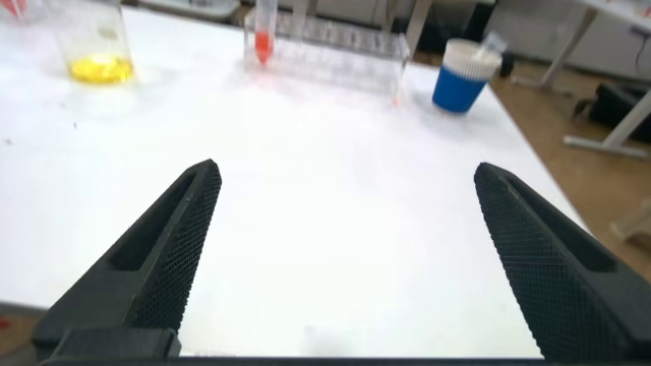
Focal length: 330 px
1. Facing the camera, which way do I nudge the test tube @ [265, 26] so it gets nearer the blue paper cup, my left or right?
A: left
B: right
A
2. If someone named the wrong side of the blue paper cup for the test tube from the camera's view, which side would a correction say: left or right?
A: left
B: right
A
